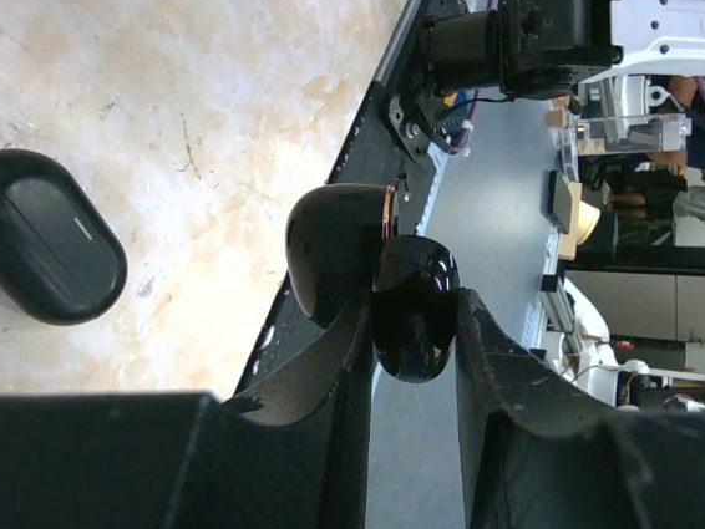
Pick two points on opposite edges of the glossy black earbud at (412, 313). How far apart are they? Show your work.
True size ≈ 3.7 cm
Endpoints: (402, 379), (425, 239)
Apparent size = √((425 - 402)² + (379 - 239)²) = 142 px
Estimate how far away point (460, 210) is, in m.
0.55
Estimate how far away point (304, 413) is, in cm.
7.0
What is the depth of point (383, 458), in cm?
41.8
